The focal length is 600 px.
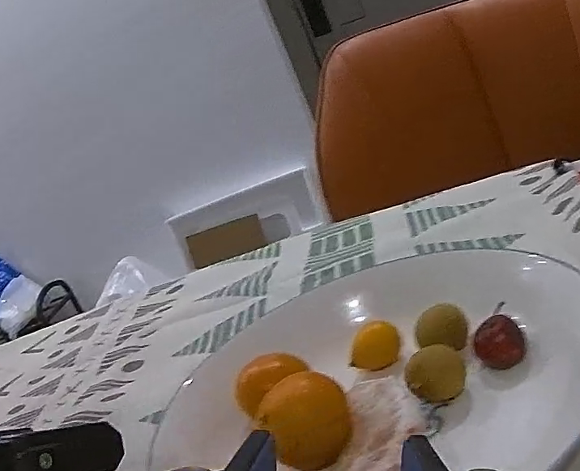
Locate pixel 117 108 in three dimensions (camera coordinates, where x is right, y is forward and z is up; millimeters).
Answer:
(-529, 1786, 395)

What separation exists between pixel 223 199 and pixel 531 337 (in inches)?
62.56

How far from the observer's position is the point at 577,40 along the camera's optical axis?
2.262 ft

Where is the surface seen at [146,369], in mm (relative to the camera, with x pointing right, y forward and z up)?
(-105, 420, -95)

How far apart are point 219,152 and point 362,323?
1.522m

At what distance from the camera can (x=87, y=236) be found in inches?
76.77

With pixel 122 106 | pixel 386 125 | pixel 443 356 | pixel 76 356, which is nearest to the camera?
pixel 443 356

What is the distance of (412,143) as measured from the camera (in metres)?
0.733

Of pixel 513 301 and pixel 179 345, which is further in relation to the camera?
pixel 179 345

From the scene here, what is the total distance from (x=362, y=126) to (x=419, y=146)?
7.6 cm

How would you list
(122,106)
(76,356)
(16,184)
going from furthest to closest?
(16,184)
(122,106)
(76,356)

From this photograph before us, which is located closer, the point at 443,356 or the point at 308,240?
the point at 443,356

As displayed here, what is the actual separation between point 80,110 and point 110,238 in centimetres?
43.1

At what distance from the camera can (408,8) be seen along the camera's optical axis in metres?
1.565

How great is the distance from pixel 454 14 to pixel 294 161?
1017 millimetres

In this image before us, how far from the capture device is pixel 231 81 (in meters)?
1.712

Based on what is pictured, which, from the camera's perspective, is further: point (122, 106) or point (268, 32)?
point (122, 106)

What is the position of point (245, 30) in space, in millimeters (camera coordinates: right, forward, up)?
(-133, 1657, 587)

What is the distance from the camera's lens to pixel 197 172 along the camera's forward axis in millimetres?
1822

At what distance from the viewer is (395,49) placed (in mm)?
755

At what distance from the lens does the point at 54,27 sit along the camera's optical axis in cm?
171.8

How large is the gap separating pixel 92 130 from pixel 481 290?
1.730 m

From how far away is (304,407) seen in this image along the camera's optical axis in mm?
237
